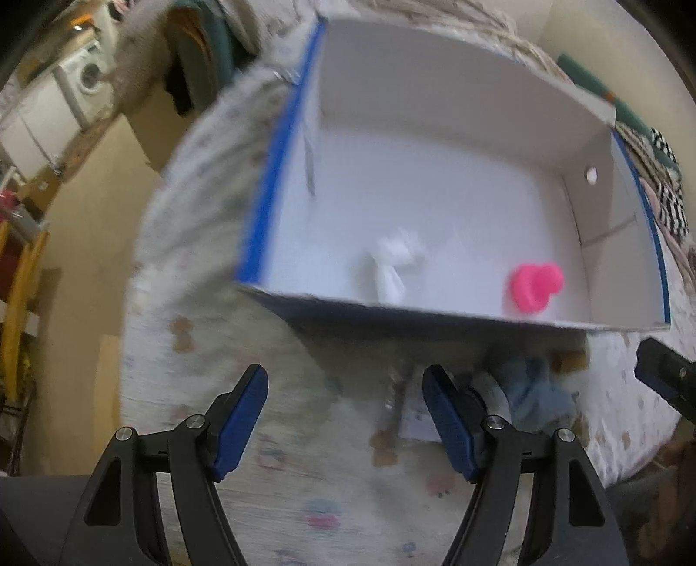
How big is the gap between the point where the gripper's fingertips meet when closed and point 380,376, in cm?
6.3

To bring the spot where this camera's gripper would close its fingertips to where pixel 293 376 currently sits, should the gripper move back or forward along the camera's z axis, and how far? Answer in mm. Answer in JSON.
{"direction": "forward", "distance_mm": 48}

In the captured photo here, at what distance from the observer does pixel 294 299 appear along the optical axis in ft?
0.280

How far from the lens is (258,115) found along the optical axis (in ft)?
0.912

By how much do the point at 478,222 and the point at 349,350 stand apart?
16.6 cm

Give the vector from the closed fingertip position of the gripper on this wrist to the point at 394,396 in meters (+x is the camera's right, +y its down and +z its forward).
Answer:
(0.035, 0.037, 0.049)

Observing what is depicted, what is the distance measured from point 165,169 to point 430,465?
1128mm

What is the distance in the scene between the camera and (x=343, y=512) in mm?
143

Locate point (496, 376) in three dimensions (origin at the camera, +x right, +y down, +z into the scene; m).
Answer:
(0.109, 0.058, 0.166)

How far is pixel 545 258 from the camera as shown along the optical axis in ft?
0.727

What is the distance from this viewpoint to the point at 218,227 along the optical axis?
21.9cm

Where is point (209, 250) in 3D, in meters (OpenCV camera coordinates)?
(-0.118, -0.040, 0.210)

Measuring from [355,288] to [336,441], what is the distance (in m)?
0.113

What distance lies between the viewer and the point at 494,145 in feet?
0.794

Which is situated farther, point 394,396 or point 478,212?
point 478,212

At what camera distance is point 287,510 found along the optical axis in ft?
0.457

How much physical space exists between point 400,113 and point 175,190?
25.0cm

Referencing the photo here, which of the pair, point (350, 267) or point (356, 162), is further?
point (356, 162)

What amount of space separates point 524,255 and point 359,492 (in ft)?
0.830

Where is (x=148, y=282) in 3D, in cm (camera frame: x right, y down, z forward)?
(-18.1, -1.3, 19.8)

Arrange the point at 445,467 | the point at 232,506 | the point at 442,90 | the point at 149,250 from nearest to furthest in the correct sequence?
the point at 232,506
the point at 445,467
the point at 442,90
the point at 149,250

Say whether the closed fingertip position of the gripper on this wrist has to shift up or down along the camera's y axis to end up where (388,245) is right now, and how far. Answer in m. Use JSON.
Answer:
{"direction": "up", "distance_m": 0.071}

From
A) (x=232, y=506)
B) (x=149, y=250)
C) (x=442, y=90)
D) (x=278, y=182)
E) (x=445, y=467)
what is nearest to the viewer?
(x=278, y=182)

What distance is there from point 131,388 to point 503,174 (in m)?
0.415

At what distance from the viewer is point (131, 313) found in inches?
7.09

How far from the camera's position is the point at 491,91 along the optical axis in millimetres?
170

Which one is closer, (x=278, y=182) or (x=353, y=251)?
(x=278, y=182)
